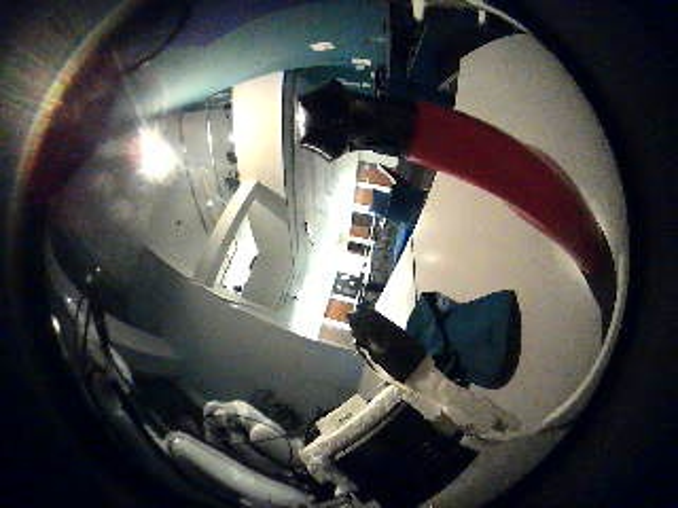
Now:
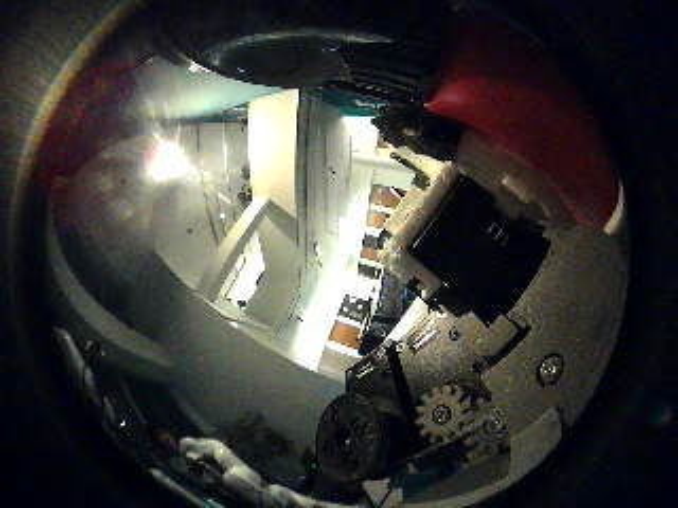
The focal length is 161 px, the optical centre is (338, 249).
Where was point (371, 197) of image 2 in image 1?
[358, 175]
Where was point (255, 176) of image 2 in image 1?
[242, 160]
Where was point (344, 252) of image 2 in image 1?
[334, 231]
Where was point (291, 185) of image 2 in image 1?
[279, 166]
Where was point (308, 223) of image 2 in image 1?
[297, 203]
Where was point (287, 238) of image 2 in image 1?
[277, 218]
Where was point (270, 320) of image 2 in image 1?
[267, 302]
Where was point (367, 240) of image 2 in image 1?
[356, 217]
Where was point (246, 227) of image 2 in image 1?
[236, 212]
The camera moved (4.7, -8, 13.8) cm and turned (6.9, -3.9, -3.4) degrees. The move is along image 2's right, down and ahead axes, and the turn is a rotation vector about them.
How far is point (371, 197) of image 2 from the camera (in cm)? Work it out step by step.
Same point in image 1: (358, 175)
Lens distortion: small
With the camera's turn undone = (358, 175) rotated by (-6.9, 3.9, 3.4) degrees = (372, 198)
Disparity in x = 372 − 371 = 1 px, too small to triangulate
Depth ≈ 614.4 cm
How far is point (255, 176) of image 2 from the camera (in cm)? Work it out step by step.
Same point in image 1: (242, 160)
Lens distortion: too large to triangulate
Depth ≈ 346.6 cm
